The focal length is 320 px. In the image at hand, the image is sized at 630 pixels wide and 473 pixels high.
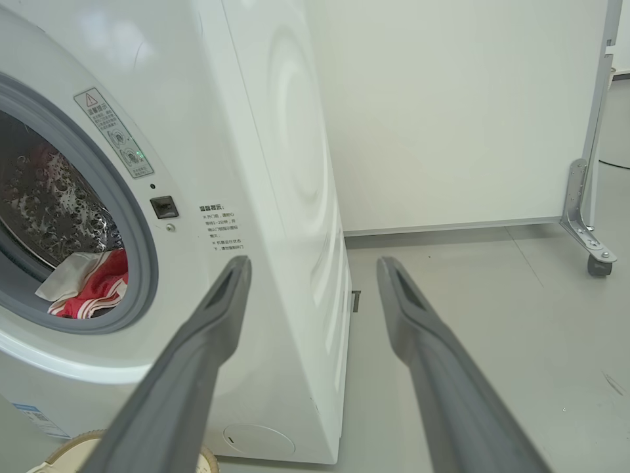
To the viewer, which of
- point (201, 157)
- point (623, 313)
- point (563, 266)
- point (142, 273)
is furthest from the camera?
point (563, 266)

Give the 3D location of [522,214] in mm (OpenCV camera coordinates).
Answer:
(555, -60, 894)

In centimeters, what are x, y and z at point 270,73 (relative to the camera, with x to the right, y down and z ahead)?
(-4.8, -17.0, 34.3)

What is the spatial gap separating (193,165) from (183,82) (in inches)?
2.33

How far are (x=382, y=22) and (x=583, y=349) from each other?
778 mm

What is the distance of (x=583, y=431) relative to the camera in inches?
19.08

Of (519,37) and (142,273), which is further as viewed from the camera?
(519,37)

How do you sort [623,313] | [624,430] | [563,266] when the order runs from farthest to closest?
[563,266] → [623,313] → [624,430]

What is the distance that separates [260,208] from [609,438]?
63.1 cm

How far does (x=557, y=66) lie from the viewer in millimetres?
721

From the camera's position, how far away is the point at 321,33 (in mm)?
739

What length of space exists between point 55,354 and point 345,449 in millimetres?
489

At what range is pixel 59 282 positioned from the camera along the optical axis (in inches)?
18.17

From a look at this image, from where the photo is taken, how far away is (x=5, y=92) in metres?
0.266

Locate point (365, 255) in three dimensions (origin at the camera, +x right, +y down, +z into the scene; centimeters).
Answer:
(15.5, 5.9, 102.8)

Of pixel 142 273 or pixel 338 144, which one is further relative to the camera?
pixel 338 144

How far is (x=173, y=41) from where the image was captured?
221 mm

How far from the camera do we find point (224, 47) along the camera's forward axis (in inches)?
9.59

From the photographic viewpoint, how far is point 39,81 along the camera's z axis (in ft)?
0.850

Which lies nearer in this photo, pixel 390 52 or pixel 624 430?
pixel 624 430

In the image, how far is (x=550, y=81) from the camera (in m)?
0.738

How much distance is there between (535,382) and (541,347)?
9.1cm

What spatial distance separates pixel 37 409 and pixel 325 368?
0.537 m
